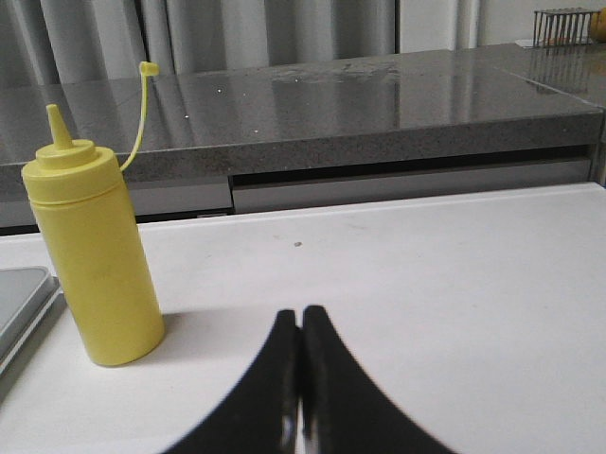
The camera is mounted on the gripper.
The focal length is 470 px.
Right now, the bottle is 9.7 inches from the gripper tips.
